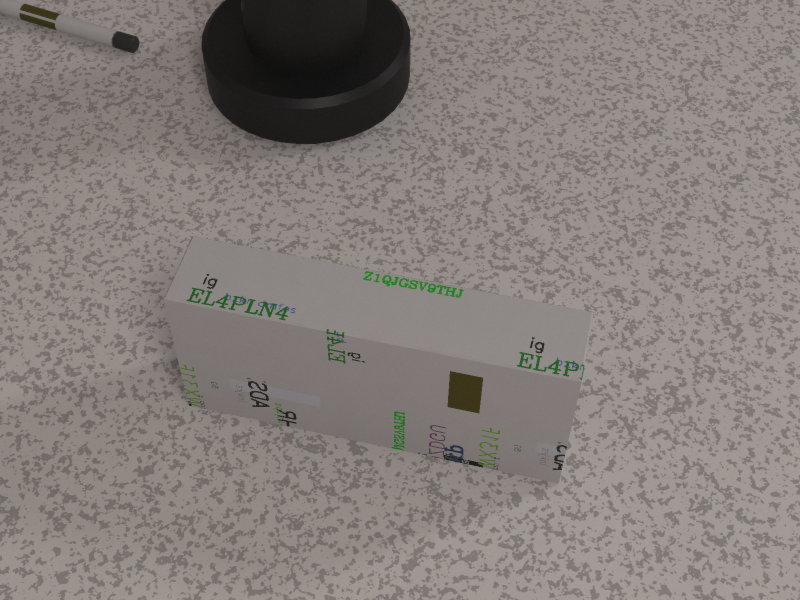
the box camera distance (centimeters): 50.9
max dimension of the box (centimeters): 18.1
